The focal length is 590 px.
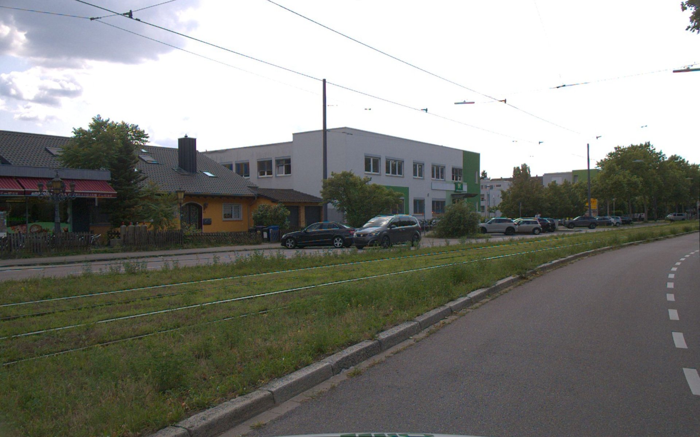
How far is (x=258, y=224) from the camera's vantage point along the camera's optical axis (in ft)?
134

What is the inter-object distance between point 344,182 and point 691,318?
2960 centimetres

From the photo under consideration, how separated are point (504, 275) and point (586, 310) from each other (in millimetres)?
3555

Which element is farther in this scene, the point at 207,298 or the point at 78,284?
the point at 78,284

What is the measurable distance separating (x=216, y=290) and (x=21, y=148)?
32.9m

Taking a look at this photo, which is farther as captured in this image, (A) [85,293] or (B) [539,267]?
(B) [539,267]

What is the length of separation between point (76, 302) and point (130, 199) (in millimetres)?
24962

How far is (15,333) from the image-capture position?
25.7 ft

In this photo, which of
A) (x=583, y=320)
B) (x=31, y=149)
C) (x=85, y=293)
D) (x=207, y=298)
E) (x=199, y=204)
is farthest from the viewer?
(x=199, y=204)

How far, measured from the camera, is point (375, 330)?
22.0 ft

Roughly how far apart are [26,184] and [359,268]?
2072 centimetres

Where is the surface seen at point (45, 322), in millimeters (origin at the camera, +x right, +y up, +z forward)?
(-4623, -1532, 8762)

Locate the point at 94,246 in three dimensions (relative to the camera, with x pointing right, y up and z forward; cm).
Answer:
(-1449, -168, 3271)

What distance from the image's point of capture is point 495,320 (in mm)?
8368

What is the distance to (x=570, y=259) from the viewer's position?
60.3 ft

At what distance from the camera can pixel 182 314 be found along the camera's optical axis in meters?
9.37

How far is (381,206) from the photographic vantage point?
39.0 metres

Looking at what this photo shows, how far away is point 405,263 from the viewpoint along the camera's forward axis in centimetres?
1869

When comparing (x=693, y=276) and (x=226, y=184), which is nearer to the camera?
(x=693, y=276)

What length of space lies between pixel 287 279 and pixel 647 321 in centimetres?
813

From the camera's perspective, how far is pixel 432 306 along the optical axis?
8.73 meters

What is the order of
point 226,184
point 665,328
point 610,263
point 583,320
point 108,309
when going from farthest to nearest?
point 226,184 > point 610,263 > point 108,309 > point 583,320 > point 665,328

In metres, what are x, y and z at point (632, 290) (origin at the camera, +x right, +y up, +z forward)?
(5.46, -1.42, 11.62)
